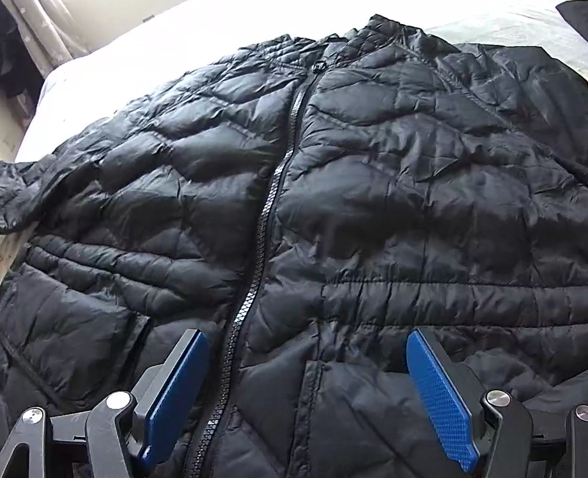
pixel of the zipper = column 276, row 191
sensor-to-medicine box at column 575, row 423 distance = Not in this picture.
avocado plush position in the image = Not in frame.
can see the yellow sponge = Nope.
